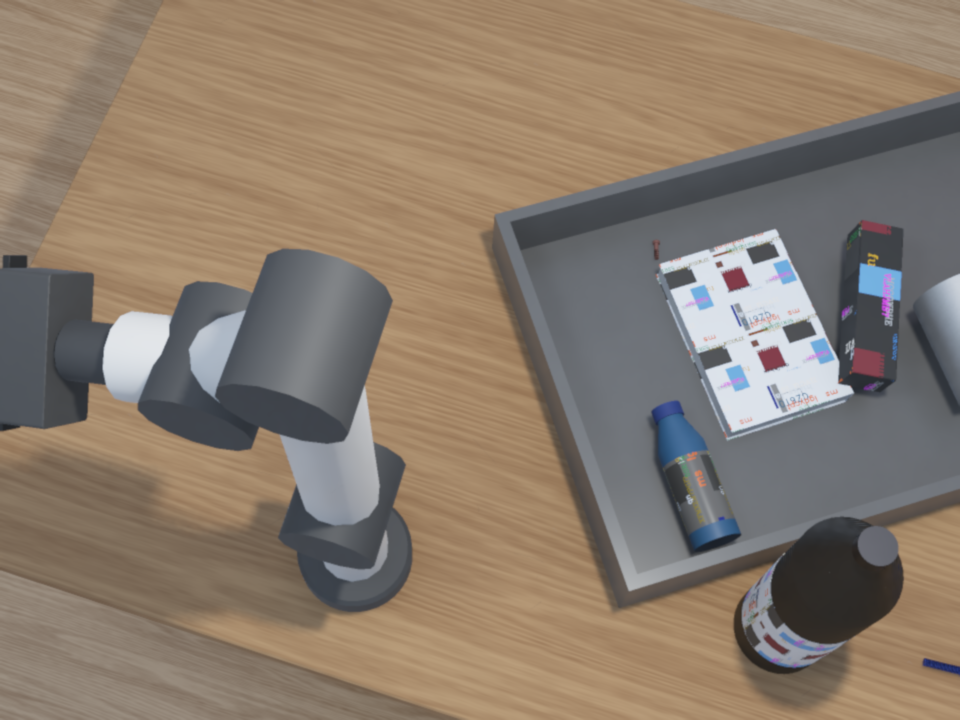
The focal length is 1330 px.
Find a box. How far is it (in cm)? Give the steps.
Location: (871, 307)
Opposite edges: (866, 389), (877, 223)
Size in pixels = sqrt((877 - 866)**2 + (389 - 223)**2) = 166 px
True size ~ 17.3 cm
Depth = focal length * true size / size in pixels = 1330 * 17.3 / 166 = 138.6 cm
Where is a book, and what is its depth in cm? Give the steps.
Location: (752, 334)
Opposite edges: (717, 247), (791, 419)
Size in pixels = sqrt((791 - 717)**2 + (419 - 247)**2) = 187 px
True size ~ 19.6 cm
Depth = focal length * true size / size in pixels = 1330 * 19.6 / 187 = 139.4 cm
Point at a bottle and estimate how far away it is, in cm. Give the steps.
Location: (819, 595)
Opposite edges: (781, 556), (857, 633)
Size in pixels = sqrt((857 - 781)**2 + (633 - 556)**2) = 108 px
True size ~ 8.3 cm
Depth = focal length * true size / size in pixels = 1330 * 8.3 / 108 = 102.2 cm
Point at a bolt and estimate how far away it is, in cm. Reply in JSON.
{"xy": [941, 666], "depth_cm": 124.9}
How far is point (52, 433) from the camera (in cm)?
132.2
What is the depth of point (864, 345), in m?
1.309
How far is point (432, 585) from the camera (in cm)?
127.5
